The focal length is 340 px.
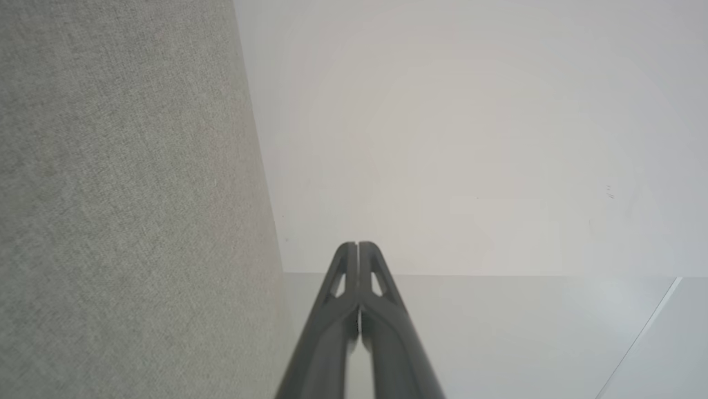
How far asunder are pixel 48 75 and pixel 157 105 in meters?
0.068

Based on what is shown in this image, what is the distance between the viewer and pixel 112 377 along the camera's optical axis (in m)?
0.177

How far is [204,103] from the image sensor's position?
0.260 meters

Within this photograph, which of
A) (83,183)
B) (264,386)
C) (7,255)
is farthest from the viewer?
(264,386)

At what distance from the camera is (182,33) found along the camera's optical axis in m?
0.228

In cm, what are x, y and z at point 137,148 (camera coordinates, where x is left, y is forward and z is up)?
(12.0, 18.8, 2.9)

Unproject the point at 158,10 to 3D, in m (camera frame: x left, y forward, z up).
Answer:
(0.120, 0.202, 0.116)

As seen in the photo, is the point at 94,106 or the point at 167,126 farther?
the point at 167,126

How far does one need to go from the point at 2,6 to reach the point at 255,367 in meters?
0.374

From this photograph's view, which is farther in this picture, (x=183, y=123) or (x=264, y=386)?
(x=264, y=386)

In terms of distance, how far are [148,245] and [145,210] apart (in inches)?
0.83

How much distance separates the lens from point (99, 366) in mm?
168

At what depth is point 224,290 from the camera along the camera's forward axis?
0.296 m

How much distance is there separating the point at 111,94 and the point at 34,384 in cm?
13.3

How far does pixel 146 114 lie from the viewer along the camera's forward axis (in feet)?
0.635

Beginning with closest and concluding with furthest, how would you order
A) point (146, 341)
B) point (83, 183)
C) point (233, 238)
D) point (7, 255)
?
point (7, 255)
point (83, 183)
point (146, 341)
point (233, 238)

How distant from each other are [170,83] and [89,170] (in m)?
0.086

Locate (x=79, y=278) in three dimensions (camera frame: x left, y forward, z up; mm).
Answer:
(125, 154, -36)

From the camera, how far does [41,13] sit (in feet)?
0.429

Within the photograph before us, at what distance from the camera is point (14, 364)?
128 mm

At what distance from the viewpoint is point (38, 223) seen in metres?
0.135

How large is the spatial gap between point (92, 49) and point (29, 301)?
0.114 metres

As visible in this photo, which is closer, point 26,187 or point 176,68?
point 26,187
